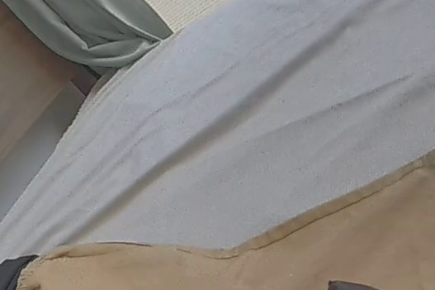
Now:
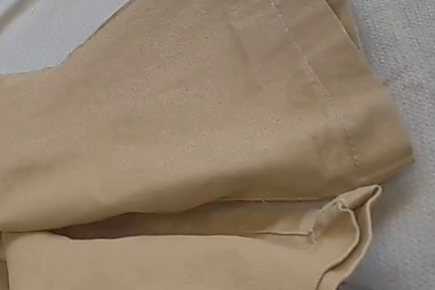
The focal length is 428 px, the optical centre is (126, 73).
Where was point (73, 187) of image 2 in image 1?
out of view
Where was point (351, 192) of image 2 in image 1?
out of view
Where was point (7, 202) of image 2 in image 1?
out of view
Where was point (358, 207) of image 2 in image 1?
out of view
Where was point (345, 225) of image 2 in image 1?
out of view
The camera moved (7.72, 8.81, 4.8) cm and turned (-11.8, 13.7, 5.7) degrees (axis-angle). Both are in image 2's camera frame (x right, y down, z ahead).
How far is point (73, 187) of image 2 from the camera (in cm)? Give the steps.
Match in image 1: out of view, so can't triangulate
Depth ~ 18.6 cm
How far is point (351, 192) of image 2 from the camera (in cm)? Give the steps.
Match in image 1: out of view, so can't triangulate
Depth ~ 12.6 cm
